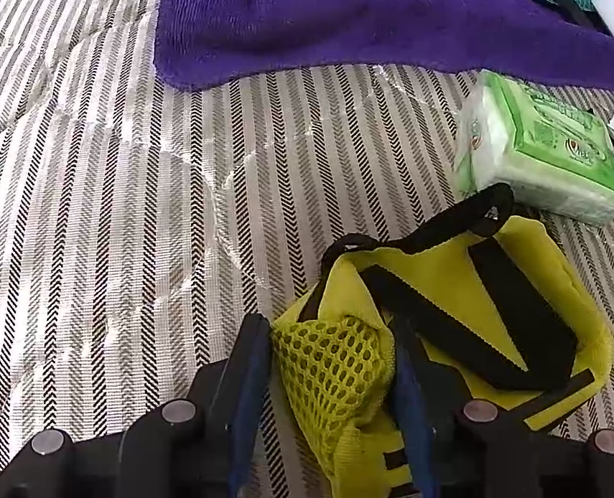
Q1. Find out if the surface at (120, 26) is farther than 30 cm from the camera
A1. nope

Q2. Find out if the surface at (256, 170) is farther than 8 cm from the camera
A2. yep

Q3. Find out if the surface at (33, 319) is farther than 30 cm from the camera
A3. nope

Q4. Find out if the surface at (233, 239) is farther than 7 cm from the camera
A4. yep

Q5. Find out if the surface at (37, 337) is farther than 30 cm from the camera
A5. nope

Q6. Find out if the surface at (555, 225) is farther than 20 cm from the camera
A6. nope

